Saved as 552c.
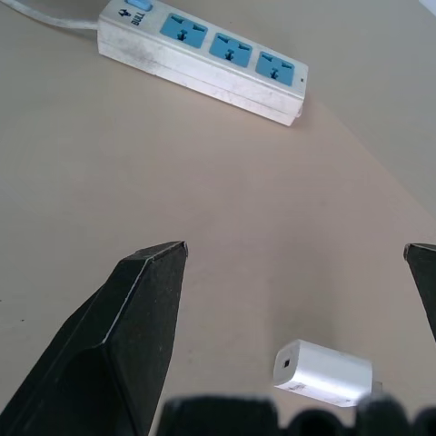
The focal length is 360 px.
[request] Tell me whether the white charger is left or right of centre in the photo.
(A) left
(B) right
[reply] B
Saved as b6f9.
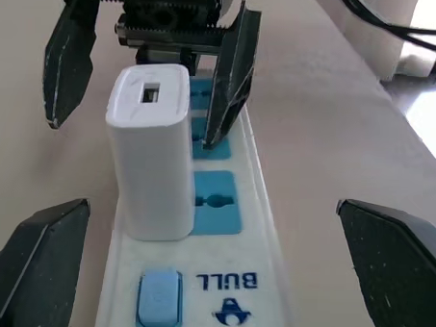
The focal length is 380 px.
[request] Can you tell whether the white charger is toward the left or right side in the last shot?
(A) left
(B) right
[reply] A
